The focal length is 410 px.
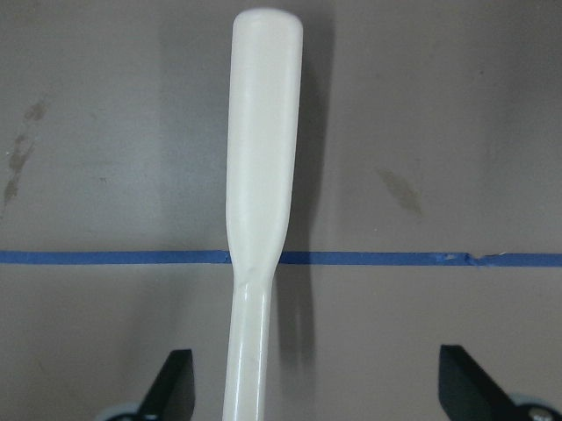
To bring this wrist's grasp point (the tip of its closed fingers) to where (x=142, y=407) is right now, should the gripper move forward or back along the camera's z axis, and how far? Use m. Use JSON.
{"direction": "back", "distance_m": 0.048}

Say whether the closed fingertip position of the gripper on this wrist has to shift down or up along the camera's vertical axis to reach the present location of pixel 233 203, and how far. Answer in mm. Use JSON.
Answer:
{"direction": "up", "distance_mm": 62}

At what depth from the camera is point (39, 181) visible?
288 mm

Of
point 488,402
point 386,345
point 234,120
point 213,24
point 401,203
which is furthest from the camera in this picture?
point 386,345

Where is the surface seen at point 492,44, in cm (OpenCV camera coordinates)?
(13.3, -10.6, 25.9)

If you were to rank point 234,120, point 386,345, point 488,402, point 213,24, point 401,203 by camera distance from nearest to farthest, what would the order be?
point 488,402 → point 234,120 → point 213,24 → point 401,203 → point 386,345

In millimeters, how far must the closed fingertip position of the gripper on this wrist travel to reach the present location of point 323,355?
157

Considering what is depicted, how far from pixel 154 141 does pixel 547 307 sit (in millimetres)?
302

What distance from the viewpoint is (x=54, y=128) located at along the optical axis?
0.280 meters

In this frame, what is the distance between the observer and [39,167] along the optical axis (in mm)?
286

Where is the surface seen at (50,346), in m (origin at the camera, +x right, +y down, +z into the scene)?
(-0.180, 0.105, 0.315)

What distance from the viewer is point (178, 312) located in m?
0.304

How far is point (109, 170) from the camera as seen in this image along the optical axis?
28.4 cm

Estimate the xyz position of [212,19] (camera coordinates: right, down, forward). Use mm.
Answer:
(-45, -122, 261)

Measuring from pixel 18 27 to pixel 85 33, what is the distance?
46 mm

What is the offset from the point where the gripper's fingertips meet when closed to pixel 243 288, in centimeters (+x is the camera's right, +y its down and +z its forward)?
(-3.3, -1.6, 5.9)

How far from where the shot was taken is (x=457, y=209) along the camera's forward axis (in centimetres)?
28.1

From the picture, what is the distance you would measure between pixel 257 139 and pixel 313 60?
0.086m

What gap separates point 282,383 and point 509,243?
7.69 inches

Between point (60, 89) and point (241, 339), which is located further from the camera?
point (60, 89)

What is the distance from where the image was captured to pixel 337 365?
1.011ft

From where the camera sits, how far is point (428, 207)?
28.2cm

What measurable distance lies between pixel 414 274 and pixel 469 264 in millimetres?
39

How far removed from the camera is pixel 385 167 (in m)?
0.277

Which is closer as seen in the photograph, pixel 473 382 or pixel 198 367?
pixel 473 382

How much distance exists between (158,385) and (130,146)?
198 mm

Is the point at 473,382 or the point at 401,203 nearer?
the point at 473,382
